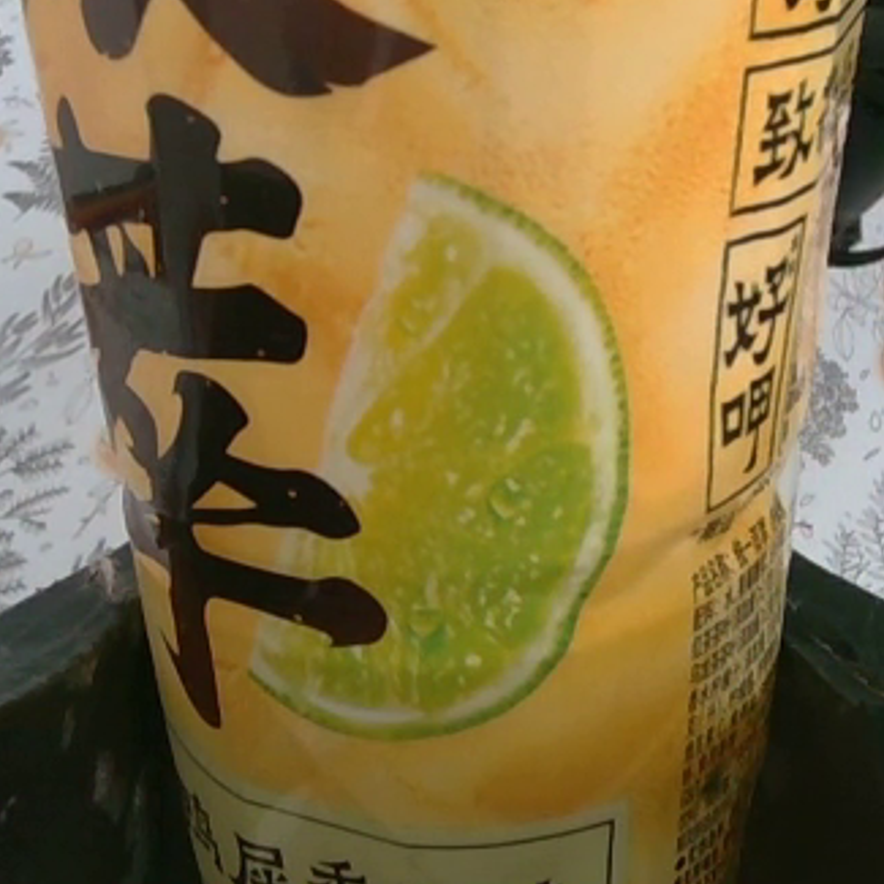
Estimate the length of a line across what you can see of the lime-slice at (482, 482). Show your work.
Actual size ≈ 2.0 cm
Endpoints: (326, 433), (619, 526)
Apparent size = √((619 - 326)² + (526 - 433)²) = 307 px
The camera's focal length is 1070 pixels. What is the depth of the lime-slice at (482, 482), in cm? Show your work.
Depth = focal length × actual size / apparent size = 1070 × 2.0 / 307 = 7.0 cm
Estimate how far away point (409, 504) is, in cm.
6.7
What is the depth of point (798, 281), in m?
0.07
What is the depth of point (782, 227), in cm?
7.0
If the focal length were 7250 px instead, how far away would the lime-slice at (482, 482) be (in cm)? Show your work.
Depth = focal length × actual size / apparent size = 7250 × 2.0 / 307 = 47.2 cm
